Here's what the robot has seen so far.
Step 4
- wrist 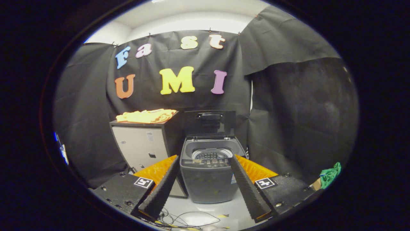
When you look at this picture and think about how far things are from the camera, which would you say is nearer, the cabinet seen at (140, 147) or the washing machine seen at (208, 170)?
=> washing machine
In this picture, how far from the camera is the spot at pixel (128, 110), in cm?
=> 96.4
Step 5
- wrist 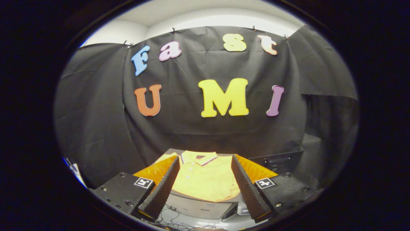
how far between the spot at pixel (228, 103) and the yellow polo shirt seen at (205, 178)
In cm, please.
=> 62.2
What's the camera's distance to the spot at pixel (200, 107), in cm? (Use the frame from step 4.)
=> 111.1
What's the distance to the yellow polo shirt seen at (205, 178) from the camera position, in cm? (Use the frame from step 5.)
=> 27.8
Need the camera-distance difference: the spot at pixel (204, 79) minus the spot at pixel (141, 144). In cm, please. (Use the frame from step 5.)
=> -19.9
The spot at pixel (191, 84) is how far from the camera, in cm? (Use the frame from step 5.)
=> 77.1
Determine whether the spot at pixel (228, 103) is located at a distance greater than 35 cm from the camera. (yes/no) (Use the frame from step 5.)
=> Yes
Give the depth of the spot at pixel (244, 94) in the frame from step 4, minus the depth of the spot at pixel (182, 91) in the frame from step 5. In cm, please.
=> 29.3
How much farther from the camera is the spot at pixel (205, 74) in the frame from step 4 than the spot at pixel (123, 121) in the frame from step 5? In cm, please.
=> 26.4
